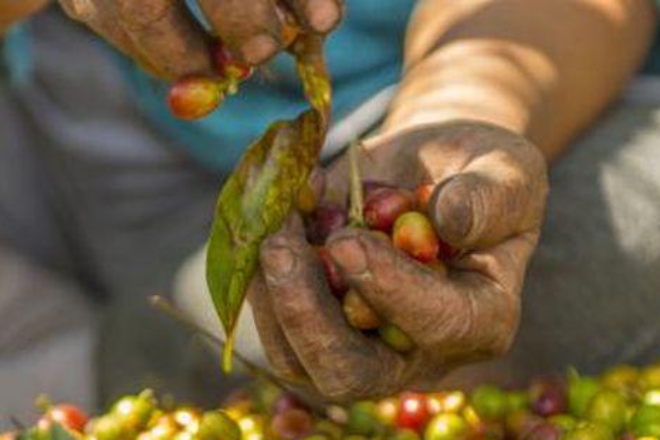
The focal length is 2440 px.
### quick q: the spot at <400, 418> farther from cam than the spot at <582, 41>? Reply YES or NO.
NO

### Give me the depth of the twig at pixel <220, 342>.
83.3 centimetres

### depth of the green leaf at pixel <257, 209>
80.2 centimetres

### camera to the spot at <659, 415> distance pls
83.0 centimetres

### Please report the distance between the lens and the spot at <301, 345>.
79.5 centimetres

